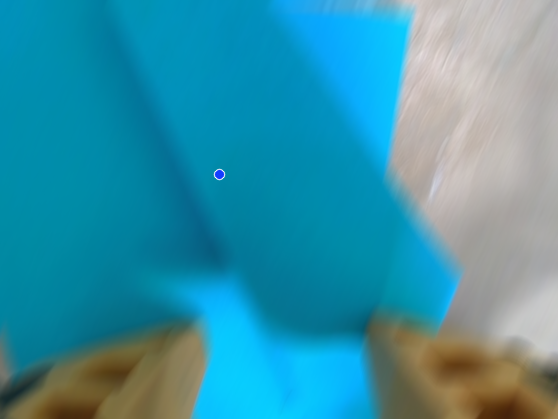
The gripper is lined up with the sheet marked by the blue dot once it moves 0.014 m to the left and 0.044 m up.
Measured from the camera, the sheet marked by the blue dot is 0.078 m away.
